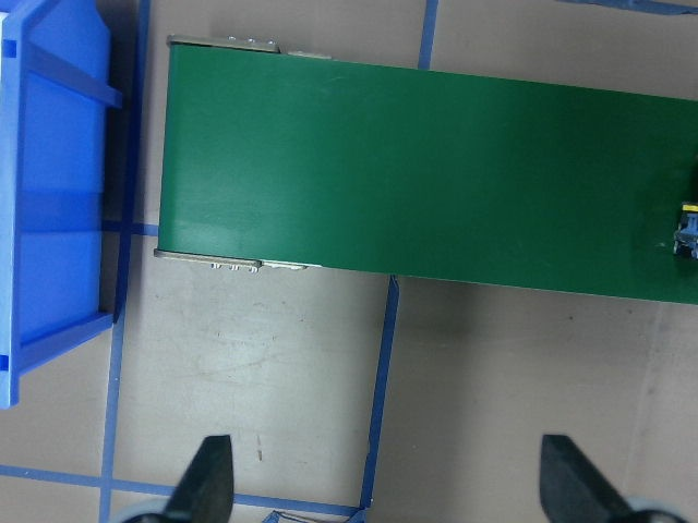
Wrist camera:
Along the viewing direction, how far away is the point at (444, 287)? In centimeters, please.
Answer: Roughly 44.9 centimeters.
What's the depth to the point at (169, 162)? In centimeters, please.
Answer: Somewhere near 36.9 centimeters.
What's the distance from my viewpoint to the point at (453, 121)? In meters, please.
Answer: Approximately 0.369 meters.
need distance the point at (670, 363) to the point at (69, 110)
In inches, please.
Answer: Around 21.2 inches.
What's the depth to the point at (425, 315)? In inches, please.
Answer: Close to 17.8 inches.
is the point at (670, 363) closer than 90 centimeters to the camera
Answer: yes
